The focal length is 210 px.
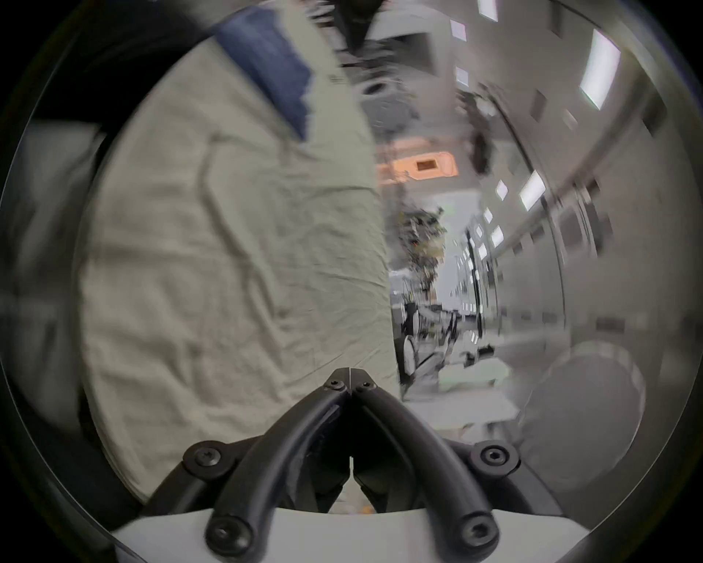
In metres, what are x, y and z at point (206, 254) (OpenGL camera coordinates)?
(-0.160, 0.030, -0.192)

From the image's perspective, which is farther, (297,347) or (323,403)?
(297,347)

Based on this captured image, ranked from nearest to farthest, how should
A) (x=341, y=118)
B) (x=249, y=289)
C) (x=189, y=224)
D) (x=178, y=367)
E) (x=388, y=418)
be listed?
(x=388, y=418) → (x=178, y=367) → (x=189, y=224) → (x=249, y=289) → (x=341, y=118)

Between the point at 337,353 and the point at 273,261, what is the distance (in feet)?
0.917

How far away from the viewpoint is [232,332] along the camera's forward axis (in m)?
0.219

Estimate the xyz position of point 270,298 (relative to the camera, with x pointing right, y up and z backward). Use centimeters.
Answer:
(-11.6, -2.4, -28.1)

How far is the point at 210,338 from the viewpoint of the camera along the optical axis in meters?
0.191

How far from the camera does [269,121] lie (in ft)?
0.800

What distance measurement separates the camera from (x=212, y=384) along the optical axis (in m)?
0.180

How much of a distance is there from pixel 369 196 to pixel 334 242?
0.386m

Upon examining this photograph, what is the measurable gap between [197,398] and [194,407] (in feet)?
0.034

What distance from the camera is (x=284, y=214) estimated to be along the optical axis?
0.306 meters

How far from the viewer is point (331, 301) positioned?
1.498ft

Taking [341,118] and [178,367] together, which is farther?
[341,118]

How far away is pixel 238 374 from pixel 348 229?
444 mm

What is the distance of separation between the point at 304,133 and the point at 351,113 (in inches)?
15.98

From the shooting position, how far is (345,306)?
52.2cm

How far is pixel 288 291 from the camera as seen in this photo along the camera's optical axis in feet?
1.049

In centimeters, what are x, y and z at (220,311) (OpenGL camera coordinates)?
(-15.1, -3.4, -20.7)

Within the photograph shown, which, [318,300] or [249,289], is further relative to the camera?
[318,300]

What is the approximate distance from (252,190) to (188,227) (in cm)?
10.3

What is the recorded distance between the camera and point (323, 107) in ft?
1.294

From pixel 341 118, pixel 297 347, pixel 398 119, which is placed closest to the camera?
pixel 297 347
